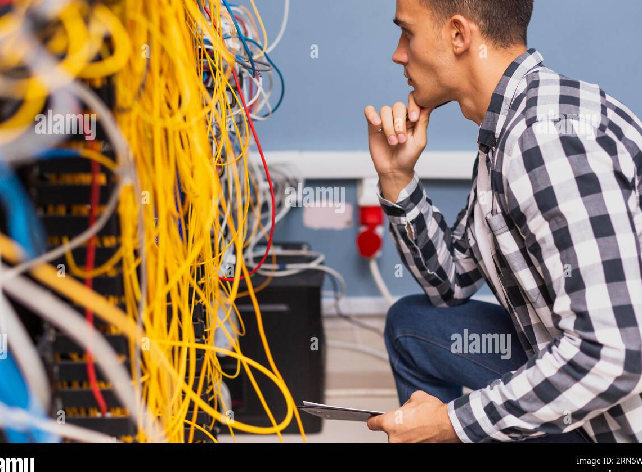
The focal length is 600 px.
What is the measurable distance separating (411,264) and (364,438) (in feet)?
1.56

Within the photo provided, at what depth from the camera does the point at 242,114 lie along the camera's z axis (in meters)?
1.11

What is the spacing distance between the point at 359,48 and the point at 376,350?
0.86 metres

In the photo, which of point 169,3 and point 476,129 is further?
point 476,129

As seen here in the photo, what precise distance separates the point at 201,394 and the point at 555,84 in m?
0.62

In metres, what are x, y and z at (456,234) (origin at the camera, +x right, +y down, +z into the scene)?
(0.27, 0.00, 1.18)

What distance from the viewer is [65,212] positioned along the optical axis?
1.76ft

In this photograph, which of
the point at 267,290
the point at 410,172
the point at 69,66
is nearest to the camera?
the point at 69,66

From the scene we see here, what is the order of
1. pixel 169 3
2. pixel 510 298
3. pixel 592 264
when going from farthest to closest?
pixel 510 298 > pixel 592 264 > pixel 169 3

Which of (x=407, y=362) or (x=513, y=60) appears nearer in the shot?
(x=513, y=60)

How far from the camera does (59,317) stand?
471mm

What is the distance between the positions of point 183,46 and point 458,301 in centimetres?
77

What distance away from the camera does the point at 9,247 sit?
448mm

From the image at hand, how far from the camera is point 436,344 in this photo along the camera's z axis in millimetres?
1074

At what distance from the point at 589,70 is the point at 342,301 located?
998mm

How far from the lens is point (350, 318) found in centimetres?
186

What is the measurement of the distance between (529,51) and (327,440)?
89 centimetres

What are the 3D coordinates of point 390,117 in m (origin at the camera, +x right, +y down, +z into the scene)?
(0.12, -0.20, 1.02)

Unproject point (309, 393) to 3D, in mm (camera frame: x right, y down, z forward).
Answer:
(-26, 351, 1342)

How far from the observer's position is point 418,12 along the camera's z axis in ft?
3.16

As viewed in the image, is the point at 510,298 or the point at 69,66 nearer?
the point at 69,66

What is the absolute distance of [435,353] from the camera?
107cm

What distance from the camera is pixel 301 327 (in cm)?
133
